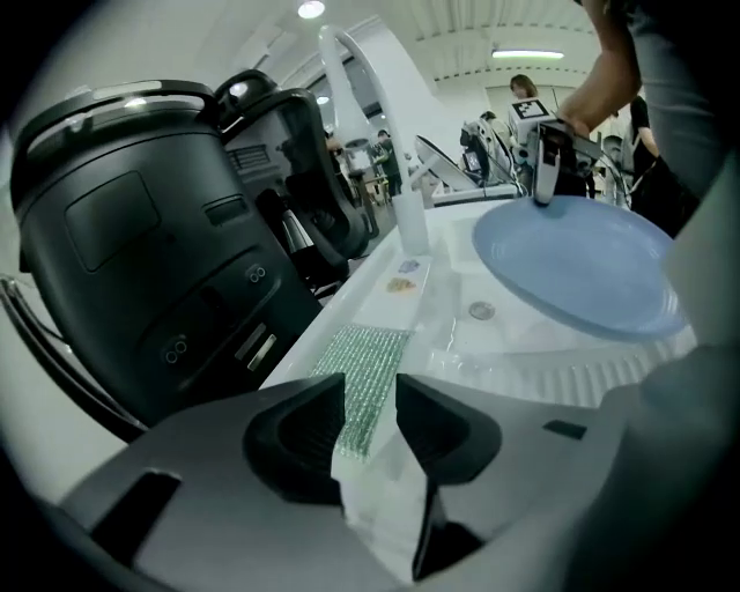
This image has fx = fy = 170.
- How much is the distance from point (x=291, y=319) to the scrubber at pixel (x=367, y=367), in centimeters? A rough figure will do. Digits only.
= 36
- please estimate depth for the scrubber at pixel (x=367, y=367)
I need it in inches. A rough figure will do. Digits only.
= 6
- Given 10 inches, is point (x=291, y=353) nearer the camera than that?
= Yes.
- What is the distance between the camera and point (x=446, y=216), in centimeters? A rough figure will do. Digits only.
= 45
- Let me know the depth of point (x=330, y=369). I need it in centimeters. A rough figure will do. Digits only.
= 16
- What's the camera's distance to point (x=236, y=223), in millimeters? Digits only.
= 323
